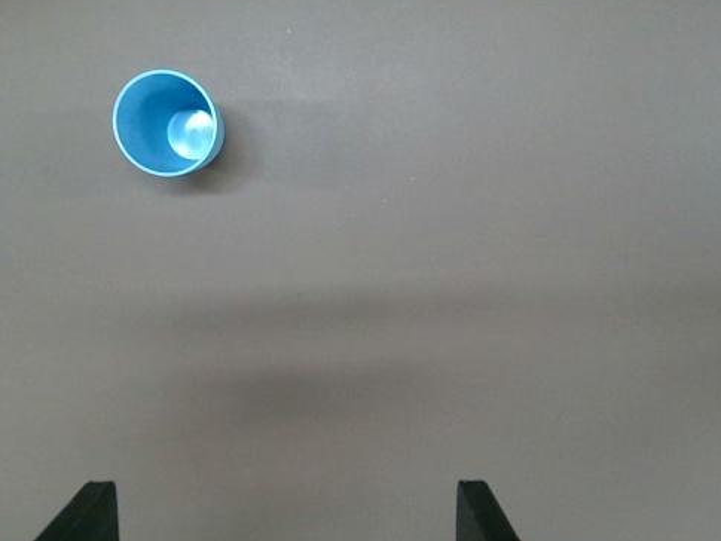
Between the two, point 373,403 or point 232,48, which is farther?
point 373,403

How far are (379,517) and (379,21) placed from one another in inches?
19.16

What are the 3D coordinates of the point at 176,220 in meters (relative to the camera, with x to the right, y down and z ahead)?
(-0.175, -0.047, 0.537)

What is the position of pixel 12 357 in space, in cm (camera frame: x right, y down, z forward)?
(-34.2, 8.6, 54.3)

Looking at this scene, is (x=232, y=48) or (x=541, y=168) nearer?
(x=232, y=48)

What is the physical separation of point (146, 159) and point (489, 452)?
0.437m

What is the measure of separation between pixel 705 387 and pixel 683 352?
4.5cm

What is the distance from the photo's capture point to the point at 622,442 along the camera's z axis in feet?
1.996

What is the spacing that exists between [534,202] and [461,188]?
0.238ft

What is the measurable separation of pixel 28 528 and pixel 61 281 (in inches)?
10.36

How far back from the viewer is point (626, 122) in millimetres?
558

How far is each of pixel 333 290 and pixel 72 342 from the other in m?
0.261

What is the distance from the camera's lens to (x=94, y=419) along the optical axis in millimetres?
557

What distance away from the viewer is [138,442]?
563 mm

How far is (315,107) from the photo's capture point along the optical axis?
53.1 centimetres

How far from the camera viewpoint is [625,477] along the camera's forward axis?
2.009 ft

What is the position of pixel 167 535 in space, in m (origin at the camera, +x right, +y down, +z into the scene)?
(-0.200, 0.274, 0.579)

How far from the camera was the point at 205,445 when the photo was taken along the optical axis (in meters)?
0.569

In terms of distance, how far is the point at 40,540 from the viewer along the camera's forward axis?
0.116 meters

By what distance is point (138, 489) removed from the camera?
1.869 ft
